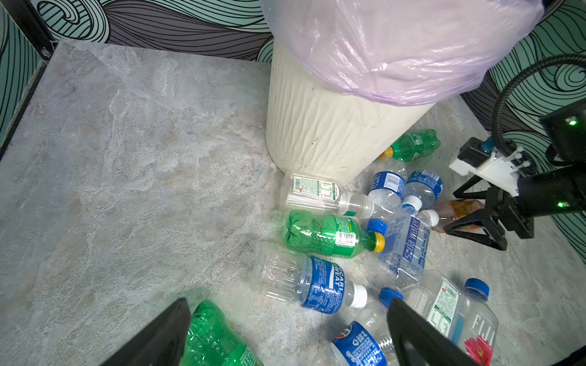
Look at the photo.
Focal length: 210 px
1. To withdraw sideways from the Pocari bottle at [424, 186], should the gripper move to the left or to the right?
left
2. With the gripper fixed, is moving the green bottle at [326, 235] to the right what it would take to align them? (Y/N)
N
